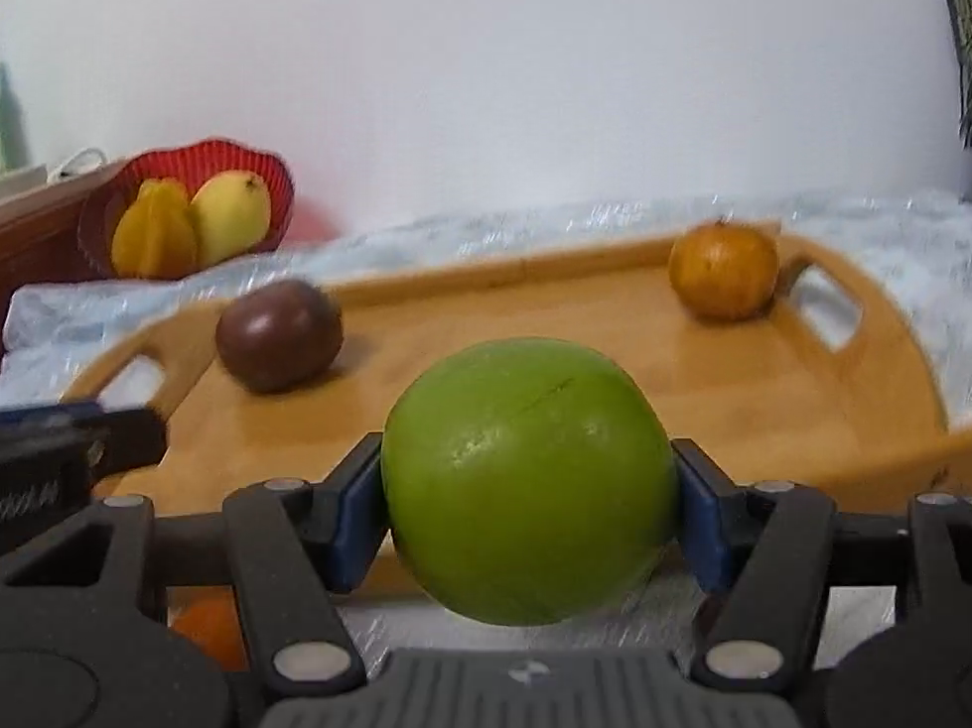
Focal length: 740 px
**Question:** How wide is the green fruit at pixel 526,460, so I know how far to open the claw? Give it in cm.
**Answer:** Roughly 4.7 centimetres

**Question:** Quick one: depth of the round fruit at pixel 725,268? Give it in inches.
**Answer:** Roughly 13.3 inches

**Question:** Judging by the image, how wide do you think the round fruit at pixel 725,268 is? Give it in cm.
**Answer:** Roughly 5.2 centimetres

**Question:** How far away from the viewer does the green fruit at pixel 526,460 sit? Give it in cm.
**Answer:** Roughly 10.7 centimetres

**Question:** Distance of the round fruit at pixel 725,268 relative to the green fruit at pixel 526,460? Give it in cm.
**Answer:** Roughly 24.8 centimetres

